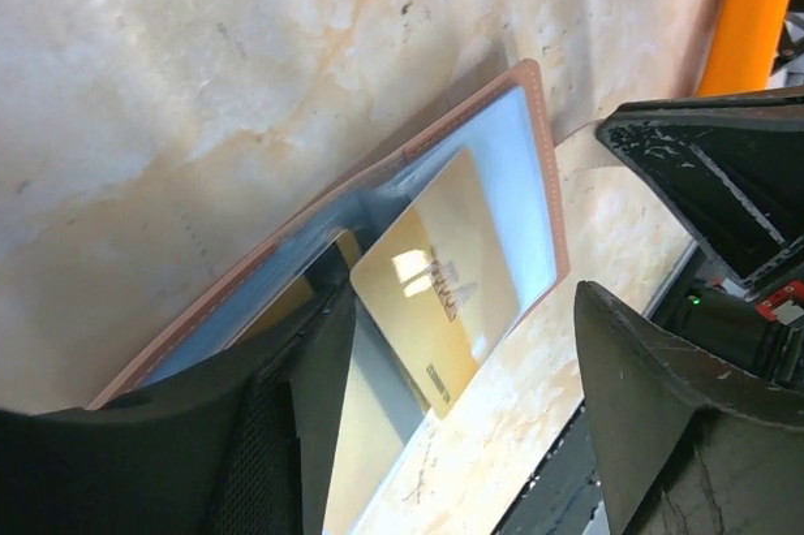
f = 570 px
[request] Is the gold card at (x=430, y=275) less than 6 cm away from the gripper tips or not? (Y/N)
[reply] Y
